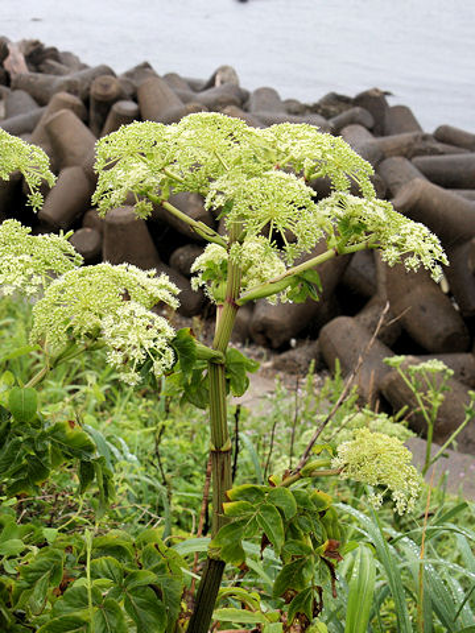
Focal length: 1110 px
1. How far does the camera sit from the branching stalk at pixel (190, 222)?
128 centimeters.
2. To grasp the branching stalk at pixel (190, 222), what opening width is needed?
1 centimeter.
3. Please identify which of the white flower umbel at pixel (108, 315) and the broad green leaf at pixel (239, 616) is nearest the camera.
The white flower umbel.
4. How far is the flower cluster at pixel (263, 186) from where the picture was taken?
117 centimeters.
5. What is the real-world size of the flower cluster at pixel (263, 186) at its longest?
40 centimeters.
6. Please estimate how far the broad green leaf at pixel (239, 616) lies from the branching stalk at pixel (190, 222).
50 centimeters.
